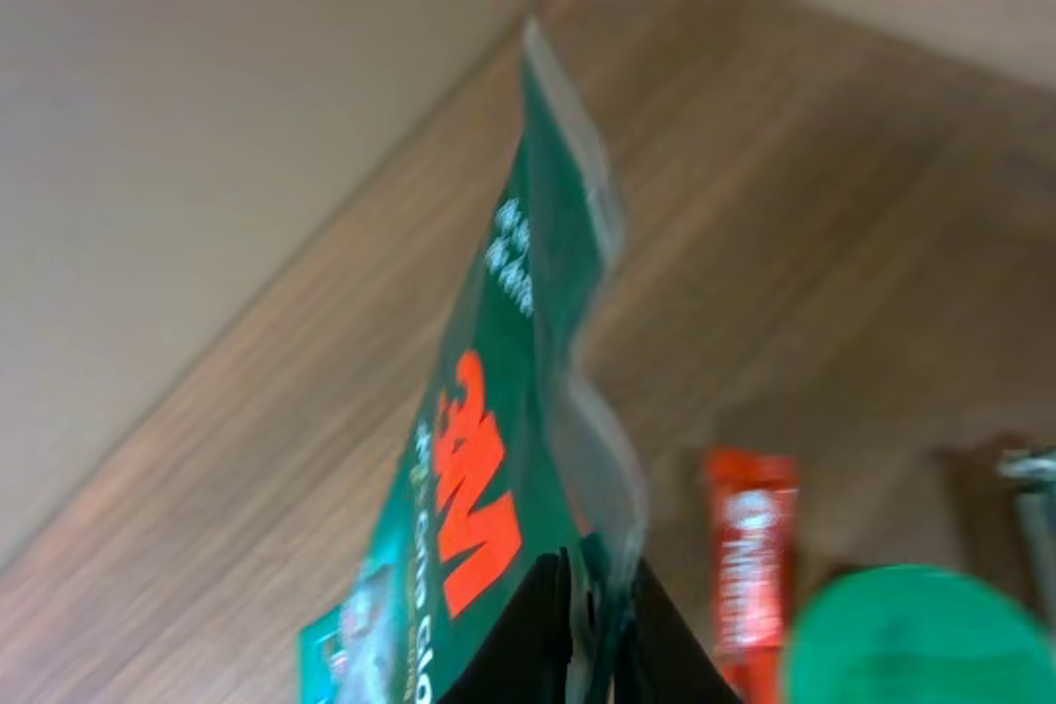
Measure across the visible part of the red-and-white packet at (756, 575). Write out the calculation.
Physical size ≈ 2.9 cm
Edge pixels: (716, 575), (791, 575)
Apparent size = 791 − 716 = 75 px
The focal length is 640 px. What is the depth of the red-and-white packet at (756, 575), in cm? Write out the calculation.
Distance = focal length × physical size / apparent size = 640 × 2.9 / 75 = 24.7 cm
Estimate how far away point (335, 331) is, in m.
0.36
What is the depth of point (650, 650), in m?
0.06
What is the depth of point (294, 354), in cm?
36.3
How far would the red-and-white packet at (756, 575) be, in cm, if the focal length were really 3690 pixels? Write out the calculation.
Distance = focal length × physical size / apparent size = 3690 × 2.9 / 75 = 142.7 cm
